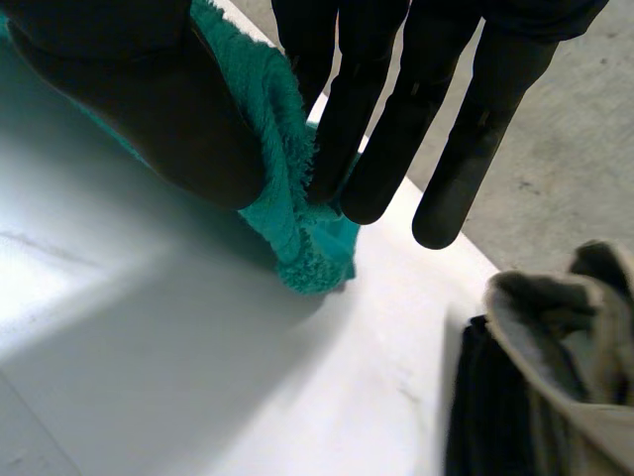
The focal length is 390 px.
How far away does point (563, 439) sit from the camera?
21.2 centimetres

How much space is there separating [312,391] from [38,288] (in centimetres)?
13.4

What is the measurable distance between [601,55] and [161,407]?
0.589m

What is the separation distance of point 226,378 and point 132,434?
45 mm

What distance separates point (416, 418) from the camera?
23.5cm

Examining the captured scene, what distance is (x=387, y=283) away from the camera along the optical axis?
0.329 m

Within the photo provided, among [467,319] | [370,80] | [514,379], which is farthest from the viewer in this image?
[467,319]

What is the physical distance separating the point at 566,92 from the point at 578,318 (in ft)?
1.216

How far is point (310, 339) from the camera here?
0.744 ft

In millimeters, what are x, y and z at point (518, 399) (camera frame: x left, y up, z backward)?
(-132, -106, -250)

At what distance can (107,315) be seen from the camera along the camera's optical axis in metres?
0.162

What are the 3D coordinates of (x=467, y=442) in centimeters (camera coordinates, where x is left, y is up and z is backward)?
(-9.0, -12.2, -22.7)

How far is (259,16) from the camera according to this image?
2.058 feet

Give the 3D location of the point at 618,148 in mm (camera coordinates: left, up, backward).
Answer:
(-382, 108, -484)

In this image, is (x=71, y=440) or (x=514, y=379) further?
(x=514, y=379)

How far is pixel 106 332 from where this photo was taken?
157 mm

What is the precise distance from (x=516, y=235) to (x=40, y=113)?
0.577m

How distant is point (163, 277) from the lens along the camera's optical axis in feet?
0.631

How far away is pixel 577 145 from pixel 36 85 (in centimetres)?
57.8

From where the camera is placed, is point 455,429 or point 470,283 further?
point 470,283

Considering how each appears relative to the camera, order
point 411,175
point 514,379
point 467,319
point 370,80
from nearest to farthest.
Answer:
point 370,80 → point 514,379 → point 467,319 → point 411,175

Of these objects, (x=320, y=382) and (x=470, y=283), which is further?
(x=470, y=283)

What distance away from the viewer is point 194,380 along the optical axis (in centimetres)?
16.7
